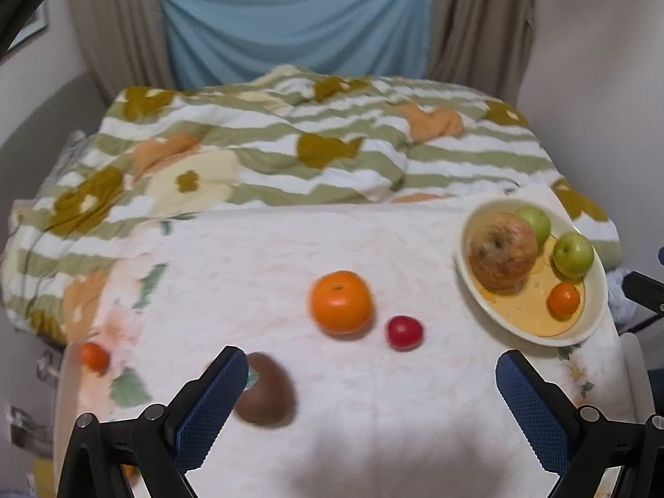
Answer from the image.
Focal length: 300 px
Please work out how wide the red fruit at pixel (404,332) is. I need it in centimeters. Answer: 3.4
From the brown kiwi at pixel (268,392), how far is the red fruit at pixel (404,332) in centimeters? Answer: 12.4
Ranking the bed at pixel (304,165) and the red fruit at pixel (404,332) by distance from the camera, which comes out farther? Answer: bed
In the actual world, the white floral cloth at pixel (376,451) is how far from the cream plate at pixel (593,308) in centimeters? Answer: 27.6
Which sits closer to the camera, the big reddish apple at pixel (503,251) or the brown kiwi at pixel (268,392), in this frame? Answer: brown kiwi
Which one's nearer, the cream plate at pixel (593,308) or the white floral cloth at pixel (376,451)? Answer: white floral cloth
